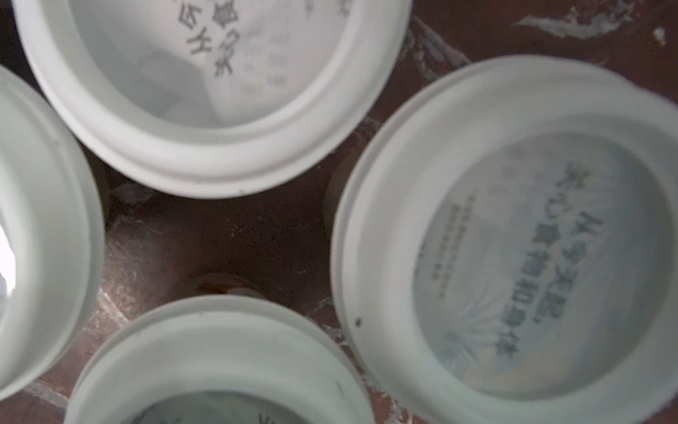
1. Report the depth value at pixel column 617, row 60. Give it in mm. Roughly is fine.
181 millimeters.
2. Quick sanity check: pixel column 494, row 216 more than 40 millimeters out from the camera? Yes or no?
Yes.
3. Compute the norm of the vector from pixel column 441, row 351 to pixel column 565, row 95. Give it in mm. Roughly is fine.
49 millimeters.
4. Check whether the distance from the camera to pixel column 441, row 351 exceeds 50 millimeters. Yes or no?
Yes.
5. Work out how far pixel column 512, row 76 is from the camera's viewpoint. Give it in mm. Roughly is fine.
92 millimeters.
